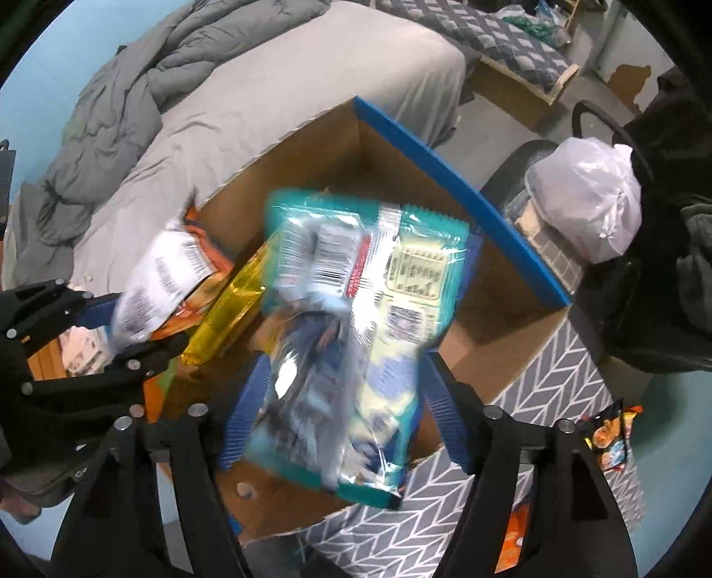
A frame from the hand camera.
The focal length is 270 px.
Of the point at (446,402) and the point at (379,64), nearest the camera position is the point at (446,402).
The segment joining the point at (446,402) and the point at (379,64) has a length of 91 cm.
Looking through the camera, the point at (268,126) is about 63 cm away.
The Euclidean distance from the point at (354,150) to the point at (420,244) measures 15 cm.
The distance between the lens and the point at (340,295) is 13 cm.
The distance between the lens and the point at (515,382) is 22 cm.
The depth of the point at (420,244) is 13 cm.
